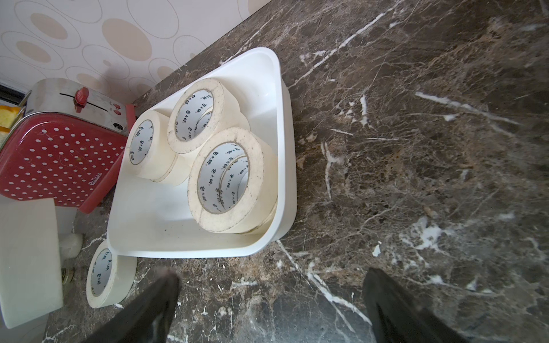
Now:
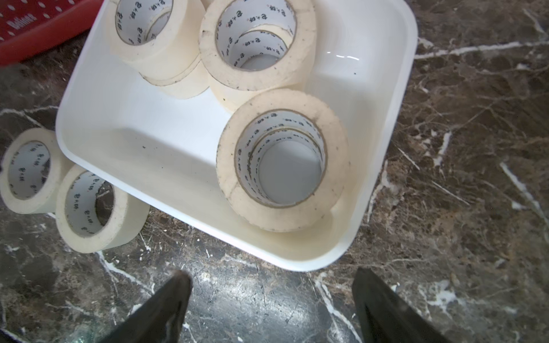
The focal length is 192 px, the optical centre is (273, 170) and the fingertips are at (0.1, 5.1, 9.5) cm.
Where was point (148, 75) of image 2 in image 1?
[154, 178]
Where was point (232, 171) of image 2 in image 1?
[198, 202]
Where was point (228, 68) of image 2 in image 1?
[184, 143]
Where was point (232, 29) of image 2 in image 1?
[188, 122]
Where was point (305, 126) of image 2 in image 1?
[239, 149]
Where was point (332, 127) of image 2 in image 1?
[246, 137]
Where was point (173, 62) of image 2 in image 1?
[163, 161]
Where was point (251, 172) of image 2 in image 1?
[224, 202]
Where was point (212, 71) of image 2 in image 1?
[176, 150]
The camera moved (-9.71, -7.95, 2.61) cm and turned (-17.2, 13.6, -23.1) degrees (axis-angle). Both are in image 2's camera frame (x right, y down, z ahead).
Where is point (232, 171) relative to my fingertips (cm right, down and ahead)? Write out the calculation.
Match in image 1: (198, 202)
Lens distortion: small
With the camera's turn undone = (198, 202) rotated by (17.2, -13.6, 23.1) degrees = (142, 98)
Disparity in x = 142 - 232 = -90 px
Pixels from centre = 142 - 273 = -131 px
Depth = (focal length × move right - pixels from centre × move ahead) / disparity = (192 × (-9.71) - (-131) × 2.61) / (-90) = (-1864.32 - (-341.91)) / (-90) = -1522.41 / (-90) = 16.9 cm
Right of the camera = (x - centre x) × depth / focal length = (232 - 273) × 16.9 / 192 = -3.6 cm
Down from the camera = (y - centre y) × depth / focal length = (171 - 170) × 16.9 / 192 = 0.1 cm
From the fingertips = (right, down, depth) - fingertips = (-3.6, 0.1, 16.9) - (0.1, 5.1, 9.5) = (-3.7, -5.0, 7.4) cm
Between the fingers? no
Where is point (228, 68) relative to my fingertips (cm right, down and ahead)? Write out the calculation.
Match in image 1: (184, 143)
Lens distortion: small
With the camera's turn undone = (184, 143) rotated by (17.2, -13.6, 23.1) degrees = (142, 15)
Disparity in x = 142 - 228 = -86 px
Pixels from centre = 142 - 273 = -131 px
Depth = (focal length × move right - pixels from centre × move ahead) / disparity = (192 × (-9.71) - (-131) × 2.61) / (-86) = (-1864.32 - (-341.91)) / (-86) = -1522.41 / (-86) = 17.7 cm
Right of the camera ≈ -4.1 cm
Down from the camera ≈ -8.7 cm
From the fingertips = (right, down, depth) - fingertips = (-4.1, -8.7, 17.7) - (0.1, 5.1, 9.5) = (-4.2, -13.8, 8.2) cm
Between the fingers? no
